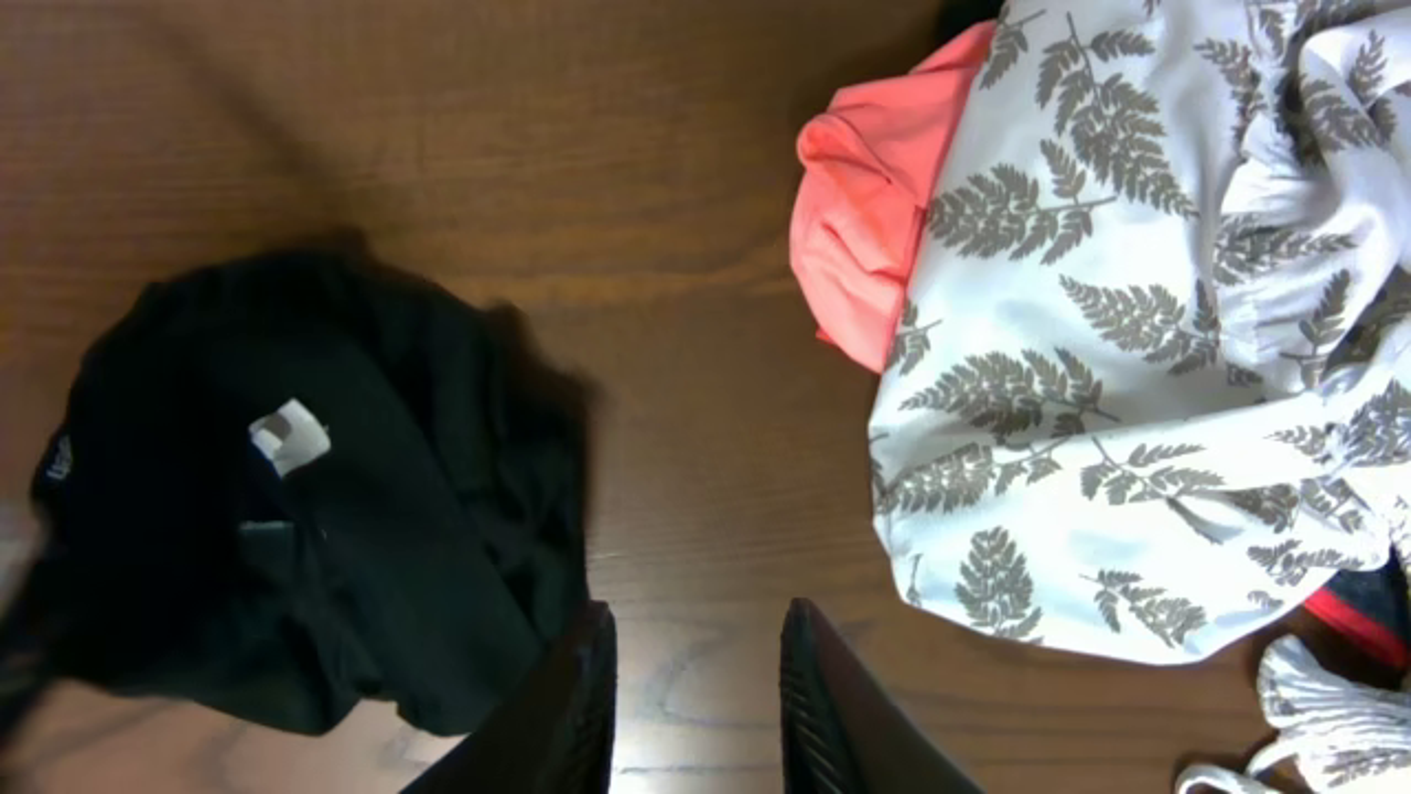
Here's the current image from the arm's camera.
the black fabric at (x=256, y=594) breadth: 245mm.
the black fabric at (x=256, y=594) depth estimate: 324mm.
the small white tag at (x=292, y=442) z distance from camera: 332mm.
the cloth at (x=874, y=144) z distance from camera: 351mm.
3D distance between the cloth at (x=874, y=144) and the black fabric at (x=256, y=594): 360mm.
